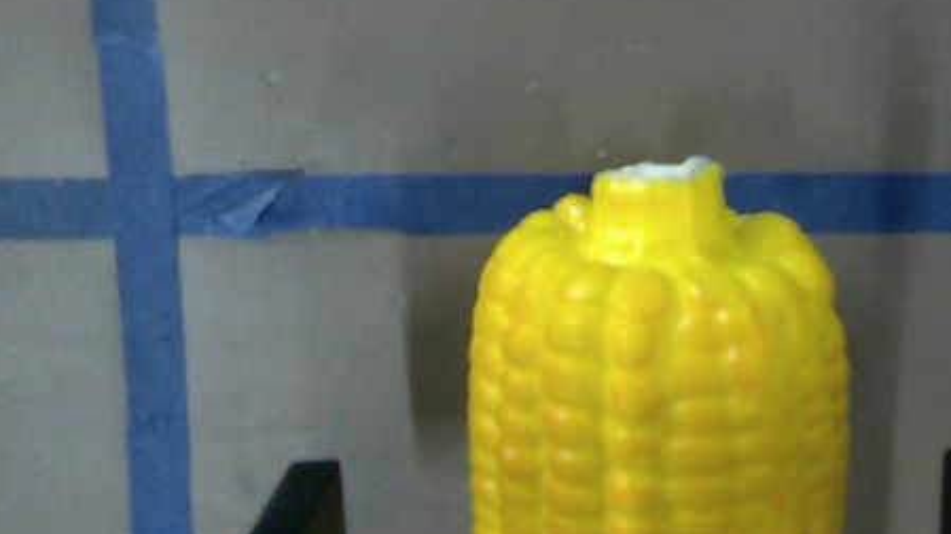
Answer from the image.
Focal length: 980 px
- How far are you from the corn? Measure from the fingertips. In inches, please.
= 2.0
